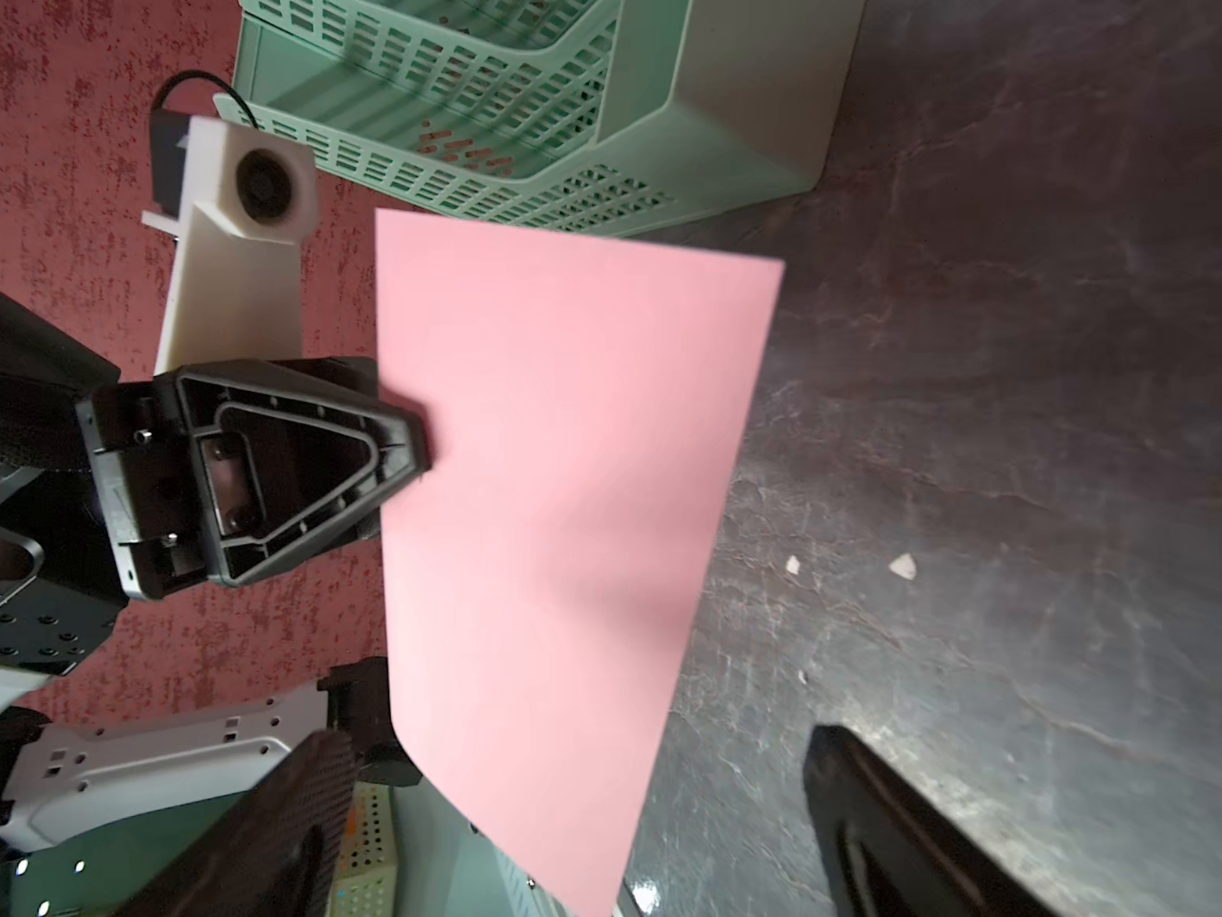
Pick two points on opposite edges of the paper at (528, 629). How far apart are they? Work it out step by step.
Physical size ≈ 16.6 cm
Edges: (500, 847), (580, 236)
Apparent size = √((580 - 500)² + (847 - 236)²) = 616 px
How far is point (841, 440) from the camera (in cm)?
22.2
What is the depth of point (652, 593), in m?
0.11
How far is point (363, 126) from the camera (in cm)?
43.8
